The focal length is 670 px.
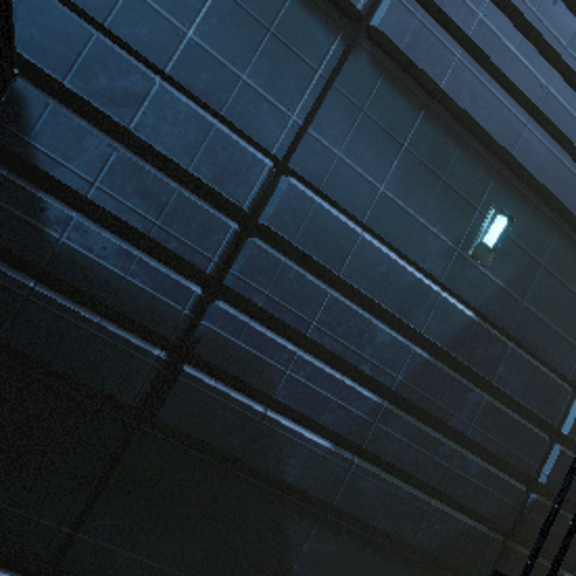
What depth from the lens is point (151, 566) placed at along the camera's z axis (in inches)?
334

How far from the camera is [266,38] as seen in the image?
9.69 meters

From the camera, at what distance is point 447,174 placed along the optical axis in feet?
34.1

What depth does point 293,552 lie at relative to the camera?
357 inches

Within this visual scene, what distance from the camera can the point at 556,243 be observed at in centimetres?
1095

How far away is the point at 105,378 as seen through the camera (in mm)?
8406

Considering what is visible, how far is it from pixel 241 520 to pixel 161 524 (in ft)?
3.34

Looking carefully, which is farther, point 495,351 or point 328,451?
point 495,351

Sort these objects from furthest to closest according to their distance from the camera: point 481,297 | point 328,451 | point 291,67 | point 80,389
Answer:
point 481,297, point 291,67, point 328,451, point 80,389

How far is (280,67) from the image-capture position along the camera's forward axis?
31.9ft

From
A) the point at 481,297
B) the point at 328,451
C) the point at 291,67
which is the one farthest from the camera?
the point at 481,297

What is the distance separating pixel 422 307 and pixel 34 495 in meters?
5.63

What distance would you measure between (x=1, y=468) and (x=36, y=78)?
437 cm

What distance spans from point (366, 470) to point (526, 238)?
15.3ft

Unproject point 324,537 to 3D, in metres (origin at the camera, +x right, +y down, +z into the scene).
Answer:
(0.51, 3.60, 9.22)

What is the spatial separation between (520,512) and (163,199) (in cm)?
715

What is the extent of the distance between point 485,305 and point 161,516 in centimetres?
573

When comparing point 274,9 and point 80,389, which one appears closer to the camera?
point 80,389

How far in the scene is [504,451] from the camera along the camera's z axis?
1004cm

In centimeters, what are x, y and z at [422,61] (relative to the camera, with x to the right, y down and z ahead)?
(200, -309, 1016)

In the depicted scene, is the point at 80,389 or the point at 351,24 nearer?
the point at 80,389

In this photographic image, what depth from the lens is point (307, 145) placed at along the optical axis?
9.73 metres

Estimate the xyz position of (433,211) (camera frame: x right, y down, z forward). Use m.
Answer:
(2.23, -1.08, 10.26)
